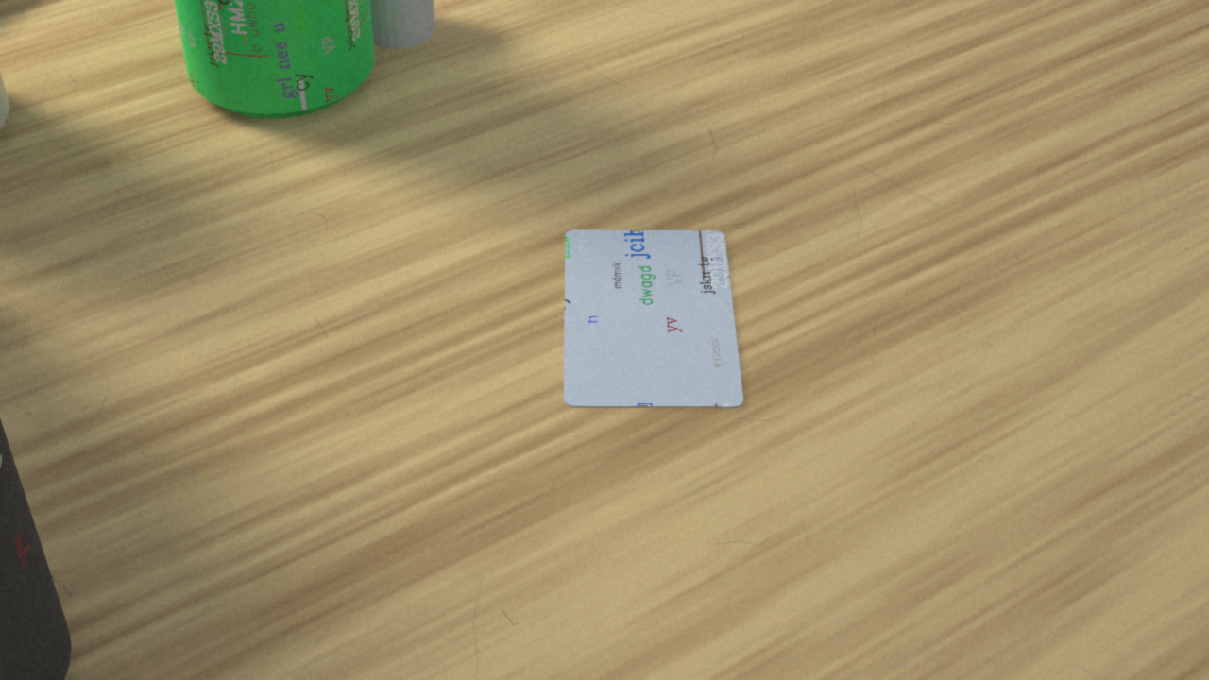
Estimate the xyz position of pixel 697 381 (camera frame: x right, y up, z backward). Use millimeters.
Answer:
(28, -13, -487)

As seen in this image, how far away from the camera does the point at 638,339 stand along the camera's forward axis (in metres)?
0.501

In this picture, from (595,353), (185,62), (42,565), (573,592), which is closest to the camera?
(42,565)

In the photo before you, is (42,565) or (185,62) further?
(185,62)

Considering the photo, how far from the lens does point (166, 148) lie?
57.5cm

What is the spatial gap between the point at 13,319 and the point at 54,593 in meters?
0.144

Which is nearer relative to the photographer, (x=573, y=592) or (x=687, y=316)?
(x=573, y=592)

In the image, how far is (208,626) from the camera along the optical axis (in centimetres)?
41.5

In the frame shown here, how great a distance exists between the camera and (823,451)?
466 mm

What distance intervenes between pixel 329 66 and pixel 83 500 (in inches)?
7.90

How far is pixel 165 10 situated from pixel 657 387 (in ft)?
0.963

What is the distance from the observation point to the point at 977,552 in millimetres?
438

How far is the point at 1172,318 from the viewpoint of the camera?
20.23 inches

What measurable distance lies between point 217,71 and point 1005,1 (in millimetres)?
322

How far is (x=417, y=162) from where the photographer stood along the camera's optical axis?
1.875 feet

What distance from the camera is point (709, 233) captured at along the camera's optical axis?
0.542m

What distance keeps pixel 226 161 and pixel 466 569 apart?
21.1 centimetres

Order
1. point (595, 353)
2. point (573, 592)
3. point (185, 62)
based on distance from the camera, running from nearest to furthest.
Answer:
1. point (573, 592)
2. point (595, 353)
3. point (185, 62)

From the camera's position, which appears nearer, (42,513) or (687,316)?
(42,513)

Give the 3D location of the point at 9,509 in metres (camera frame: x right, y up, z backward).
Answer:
(-0.132, -0.038, -0.355)

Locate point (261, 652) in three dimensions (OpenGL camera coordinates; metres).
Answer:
(-0.088, -0.080, -0.409)

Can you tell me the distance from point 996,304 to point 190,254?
0.265 meters

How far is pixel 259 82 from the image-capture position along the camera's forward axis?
57.4cm
